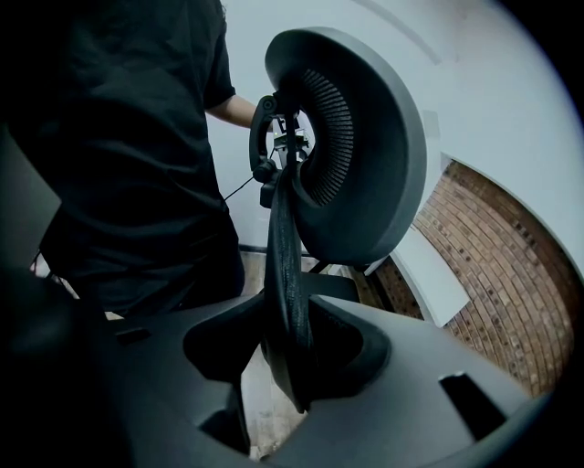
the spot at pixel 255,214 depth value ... 108.7 cm
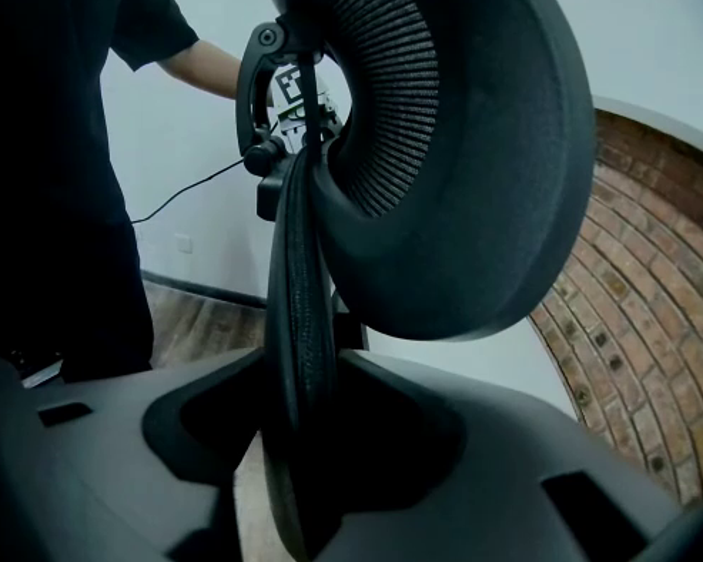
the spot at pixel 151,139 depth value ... 49.5 cm
